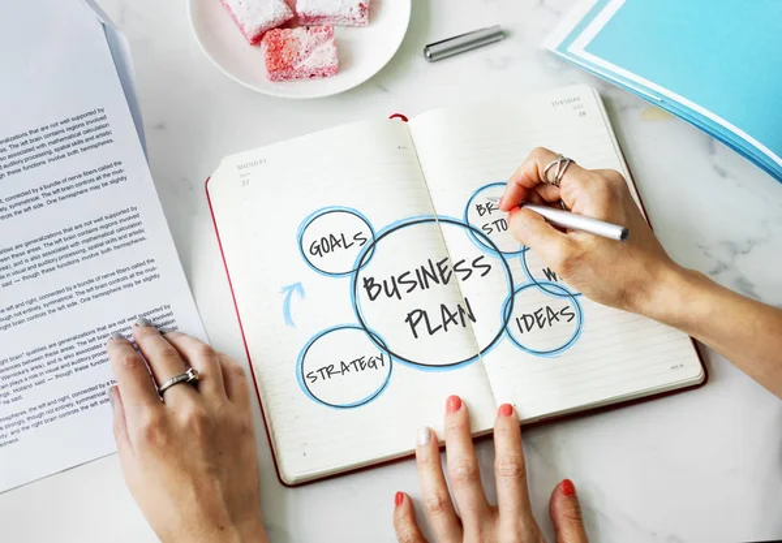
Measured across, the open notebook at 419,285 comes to 0.306 m.
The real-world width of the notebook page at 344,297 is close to 0.153 m.
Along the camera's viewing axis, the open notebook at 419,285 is 0.703 m out.
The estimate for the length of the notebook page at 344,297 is 0.215 m.
